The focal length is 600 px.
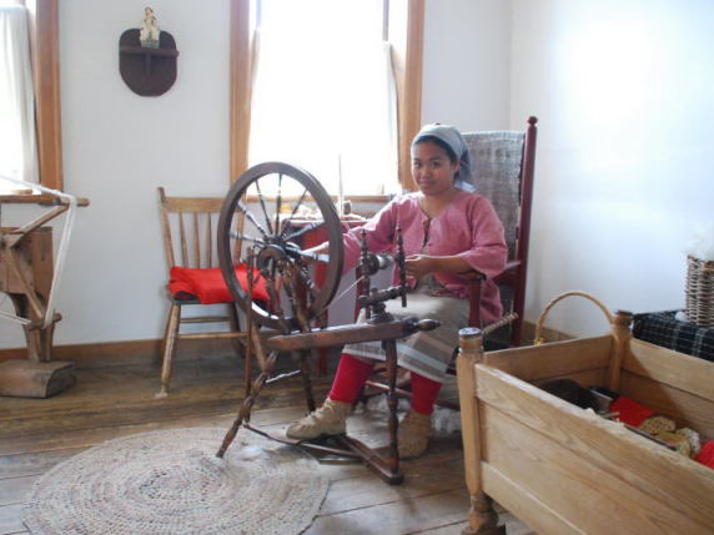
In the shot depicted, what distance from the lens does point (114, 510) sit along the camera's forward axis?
5.23 ft

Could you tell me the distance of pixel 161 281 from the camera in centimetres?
292

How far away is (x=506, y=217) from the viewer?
248 centimetres

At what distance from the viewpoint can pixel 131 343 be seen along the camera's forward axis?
291 cm

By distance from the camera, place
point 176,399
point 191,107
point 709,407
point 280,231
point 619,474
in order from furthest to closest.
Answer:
point 191,107
point 176,399
point 280,231
point 709,407
point 619,474

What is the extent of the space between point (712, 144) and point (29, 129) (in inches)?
111

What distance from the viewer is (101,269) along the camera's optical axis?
9.27 feet

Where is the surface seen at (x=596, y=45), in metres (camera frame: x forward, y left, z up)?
(2.69, -1.07, 1.00)

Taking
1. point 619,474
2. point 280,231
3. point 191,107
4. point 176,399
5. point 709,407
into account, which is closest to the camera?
point 619,474

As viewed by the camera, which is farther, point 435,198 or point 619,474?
point 435,198

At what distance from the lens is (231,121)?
2912 mm

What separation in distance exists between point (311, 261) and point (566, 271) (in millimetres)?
1589

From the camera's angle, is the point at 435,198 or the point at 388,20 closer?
the point at 435,198

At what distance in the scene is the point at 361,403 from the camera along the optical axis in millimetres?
2389

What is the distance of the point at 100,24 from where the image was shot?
2.70 m

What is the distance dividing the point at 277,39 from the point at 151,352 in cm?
170

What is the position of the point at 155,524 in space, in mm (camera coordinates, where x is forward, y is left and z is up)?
(1532, 513, -654)

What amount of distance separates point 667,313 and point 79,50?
2.61 m

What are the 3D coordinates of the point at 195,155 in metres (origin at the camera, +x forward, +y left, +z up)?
(2.90, 0.78, 0.54)

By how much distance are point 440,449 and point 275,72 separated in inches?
81.1

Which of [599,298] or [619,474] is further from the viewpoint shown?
[599,298]

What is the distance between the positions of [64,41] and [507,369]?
2.41 metres

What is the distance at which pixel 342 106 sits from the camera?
10.6 feet
